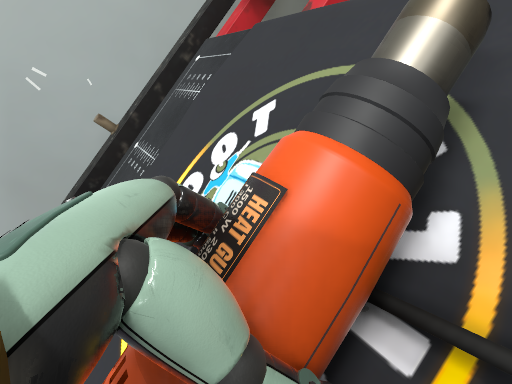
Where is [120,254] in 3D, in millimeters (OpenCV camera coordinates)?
(-30, 14, 73)

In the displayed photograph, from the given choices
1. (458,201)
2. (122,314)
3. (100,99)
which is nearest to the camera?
(122,314)

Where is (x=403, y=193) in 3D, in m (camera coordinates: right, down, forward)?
(0.052, 0.001, 0.115)

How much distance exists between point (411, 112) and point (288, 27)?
0.289 metres

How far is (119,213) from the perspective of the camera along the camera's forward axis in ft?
0.268

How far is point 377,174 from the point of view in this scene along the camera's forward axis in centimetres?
11.0

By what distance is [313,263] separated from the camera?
10.5 cm

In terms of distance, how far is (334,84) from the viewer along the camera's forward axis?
13.3 cm

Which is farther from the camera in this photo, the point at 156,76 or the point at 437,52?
the point at 156,76

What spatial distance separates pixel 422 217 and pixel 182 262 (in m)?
0.122

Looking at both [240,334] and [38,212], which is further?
[38,212]

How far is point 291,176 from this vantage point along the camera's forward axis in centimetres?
11.4

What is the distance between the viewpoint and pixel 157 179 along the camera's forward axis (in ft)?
0.393

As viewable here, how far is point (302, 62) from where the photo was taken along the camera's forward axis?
0.989ft

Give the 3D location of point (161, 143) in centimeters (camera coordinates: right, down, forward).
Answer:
(-13.1, -6.7, 45.3)

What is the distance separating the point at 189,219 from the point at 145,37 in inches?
24.96

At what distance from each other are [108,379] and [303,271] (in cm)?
8.7

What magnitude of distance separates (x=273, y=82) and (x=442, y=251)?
9.12 inches

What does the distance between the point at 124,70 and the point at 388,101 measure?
645mm

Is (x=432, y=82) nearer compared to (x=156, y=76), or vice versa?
(x=432, y=82)

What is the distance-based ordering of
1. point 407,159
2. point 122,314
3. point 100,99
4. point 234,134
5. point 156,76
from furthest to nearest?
point 100,99
point 156,76
point 234,134
point 407,159
point 122,314

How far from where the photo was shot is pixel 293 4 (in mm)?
790

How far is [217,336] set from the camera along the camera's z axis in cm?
7.8
